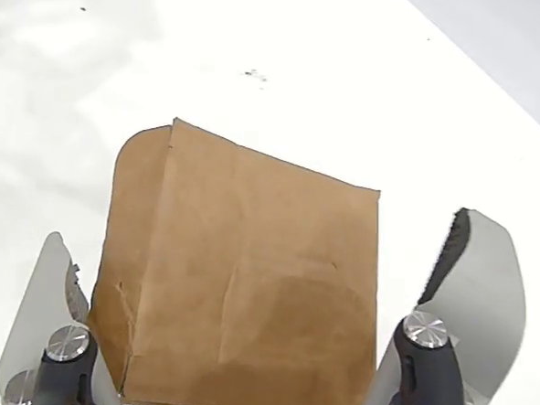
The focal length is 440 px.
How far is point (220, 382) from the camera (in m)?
0.11
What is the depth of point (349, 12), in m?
0.30
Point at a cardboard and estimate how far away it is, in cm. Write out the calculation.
Position in the image: (237, 278)
Opposite edges: (102, 259), (375, 279)
Span in pixels = √((375 − 102)² + (279 − 259)²) = 274 px
Physical span ≈ 7.9 cm
Depth = focal length × physical span ÷ span in pixels = 440 × 7.9 ÷ 274 = 12.7 cm
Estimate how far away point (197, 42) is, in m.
0.27
